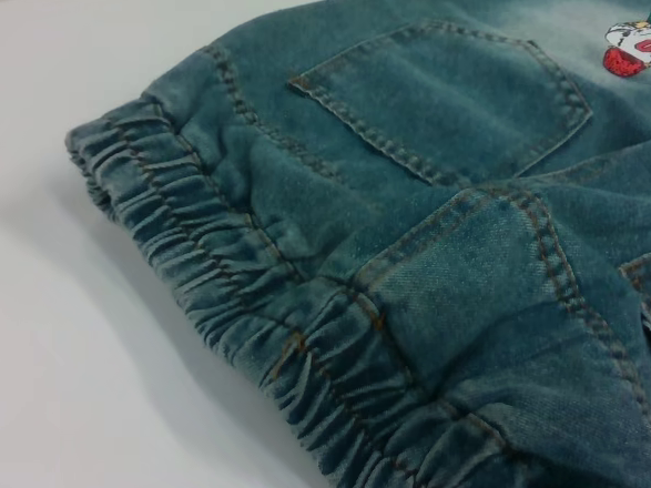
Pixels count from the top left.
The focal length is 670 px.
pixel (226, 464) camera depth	20.7 centimeters
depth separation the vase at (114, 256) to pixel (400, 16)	Vase not found
